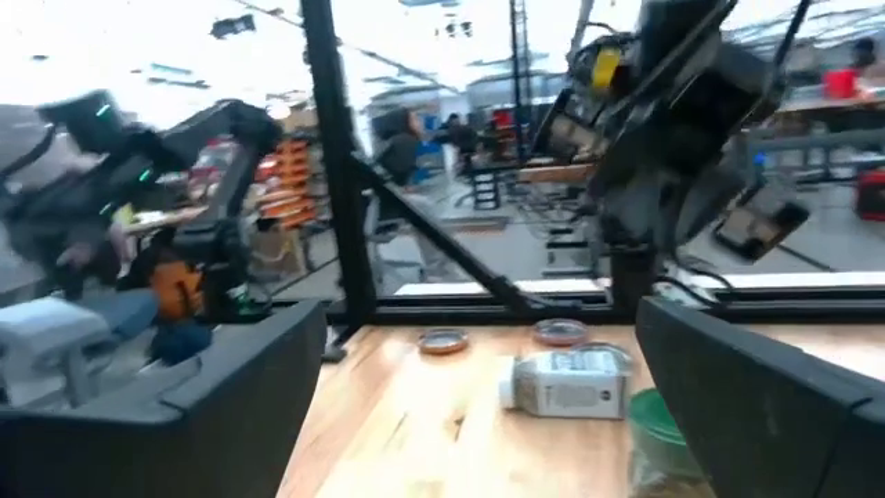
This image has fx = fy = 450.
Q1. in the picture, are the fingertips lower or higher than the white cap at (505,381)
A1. In the picture, the fingertips appear higher than the white cap at (505,381).

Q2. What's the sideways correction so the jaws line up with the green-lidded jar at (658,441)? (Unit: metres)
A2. Close to 0.079 metres right.

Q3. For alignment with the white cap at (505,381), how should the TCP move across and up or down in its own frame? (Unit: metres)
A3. It's 0.046 metres right and 0.192 metres down in the gripper's frame.

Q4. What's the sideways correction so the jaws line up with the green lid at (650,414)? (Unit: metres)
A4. Close to 0.081 metres right.

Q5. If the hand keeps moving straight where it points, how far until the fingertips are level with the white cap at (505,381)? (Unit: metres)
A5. 0.231 metres in the pointing direction.

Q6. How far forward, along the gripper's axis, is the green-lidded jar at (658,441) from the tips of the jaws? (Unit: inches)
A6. The green-lidded jar at (658,441) is 1.9 inches ahead.

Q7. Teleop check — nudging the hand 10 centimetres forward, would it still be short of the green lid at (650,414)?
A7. No

